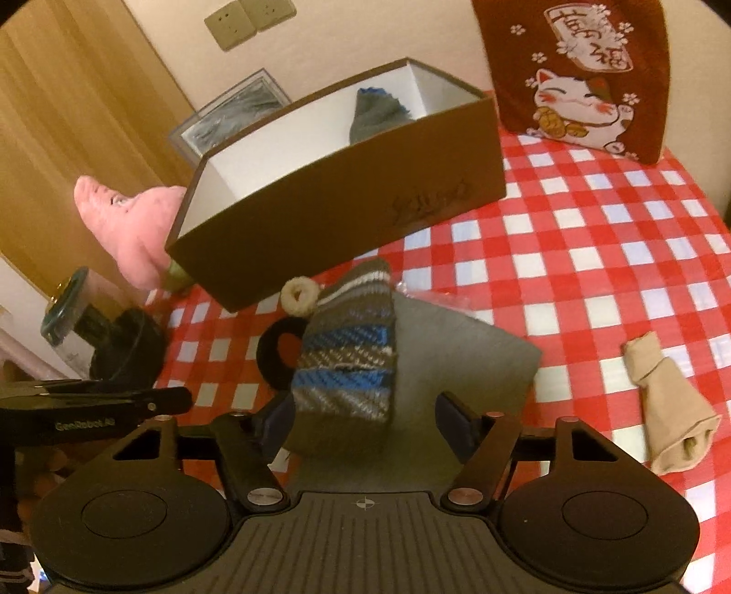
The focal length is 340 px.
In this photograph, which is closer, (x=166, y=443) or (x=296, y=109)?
(x=166, y=443)

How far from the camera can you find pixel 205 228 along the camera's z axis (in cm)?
28.8

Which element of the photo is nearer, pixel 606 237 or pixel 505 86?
pixel 606 237

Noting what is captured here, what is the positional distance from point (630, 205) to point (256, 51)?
65.5 cm

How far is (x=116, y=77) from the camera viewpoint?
0.381 meters

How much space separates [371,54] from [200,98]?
37.6 cm

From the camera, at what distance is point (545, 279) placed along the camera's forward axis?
26.2 centimetres

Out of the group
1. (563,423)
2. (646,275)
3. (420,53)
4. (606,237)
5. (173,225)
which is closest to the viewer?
(563,423)

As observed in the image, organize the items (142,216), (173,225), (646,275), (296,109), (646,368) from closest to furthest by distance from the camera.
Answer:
1. (646,368)
2. (646,275)
3. (173,225)
4. (142,216)
5. (296,109)

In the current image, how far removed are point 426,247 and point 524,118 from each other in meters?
0.240

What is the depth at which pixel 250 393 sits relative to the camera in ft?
1.028

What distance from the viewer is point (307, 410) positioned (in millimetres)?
231

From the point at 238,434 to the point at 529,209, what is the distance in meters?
0.334

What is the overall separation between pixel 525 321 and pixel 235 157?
46.0cm

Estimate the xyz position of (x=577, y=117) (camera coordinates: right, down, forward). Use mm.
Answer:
(256, -239, 299)

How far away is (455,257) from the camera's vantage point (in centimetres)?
31.1

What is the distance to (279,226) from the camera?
307 mm

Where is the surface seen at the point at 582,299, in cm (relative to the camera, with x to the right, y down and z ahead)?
(17.9, -1.4, 23.9)

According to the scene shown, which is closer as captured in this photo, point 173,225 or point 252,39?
point 173,225

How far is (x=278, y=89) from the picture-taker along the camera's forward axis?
1.710ft

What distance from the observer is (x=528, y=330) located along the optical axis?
9.66 inches

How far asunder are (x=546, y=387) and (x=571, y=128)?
325mm

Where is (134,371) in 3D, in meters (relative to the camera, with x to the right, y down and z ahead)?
(-0.278, 0.067, 0.343)
